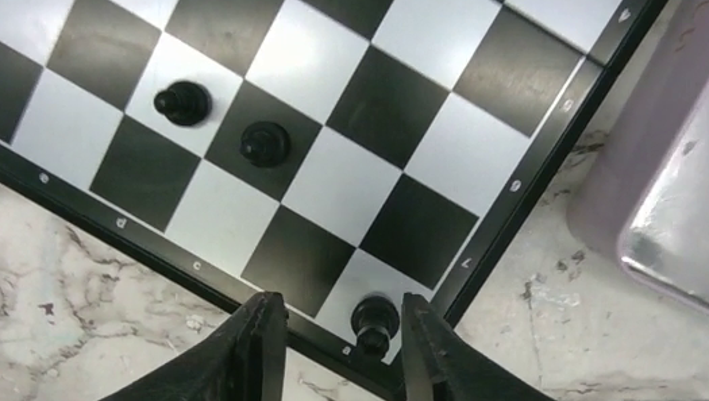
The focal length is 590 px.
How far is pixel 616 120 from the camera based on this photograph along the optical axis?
0.701 ft

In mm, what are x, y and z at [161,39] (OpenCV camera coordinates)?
(-66, -55, 203)

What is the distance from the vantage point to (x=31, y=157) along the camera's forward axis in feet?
0.697

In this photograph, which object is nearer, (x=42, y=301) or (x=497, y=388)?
(x=497, y=388)

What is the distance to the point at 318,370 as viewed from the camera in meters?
0.235

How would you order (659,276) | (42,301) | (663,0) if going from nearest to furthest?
(663,0) → (659,276) → (42,301)

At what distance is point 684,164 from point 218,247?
0.172 metres

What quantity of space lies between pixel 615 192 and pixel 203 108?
140 millimetres

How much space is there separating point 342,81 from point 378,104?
0.015 metres

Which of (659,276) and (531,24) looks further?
(659,276)

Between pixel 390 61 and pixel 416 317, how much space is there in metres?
0.106

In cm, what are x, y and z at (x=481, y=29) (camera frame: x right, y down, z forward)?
(4.2, -5.6, 19.6)

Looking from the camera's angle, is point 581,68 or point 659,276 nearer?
point 581,68

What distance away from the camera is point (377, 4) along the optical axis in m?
0.197

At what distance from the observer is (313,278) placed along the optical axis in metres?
0.213

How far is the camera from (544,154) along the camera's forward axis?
0.660 ft

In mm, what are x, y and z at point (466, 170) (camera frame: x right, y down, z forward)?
(39, -10, 204)

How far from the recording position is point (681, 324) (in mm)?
223

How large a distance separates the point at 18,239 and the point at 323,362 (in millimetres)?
133

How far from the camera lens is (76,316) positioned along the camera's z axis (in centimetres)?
23.9

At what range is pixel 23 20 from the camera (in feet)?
0.673

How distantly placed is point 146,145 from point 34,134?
4.1cm

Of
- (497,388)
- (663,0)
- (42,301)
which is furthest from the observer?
(42,301)
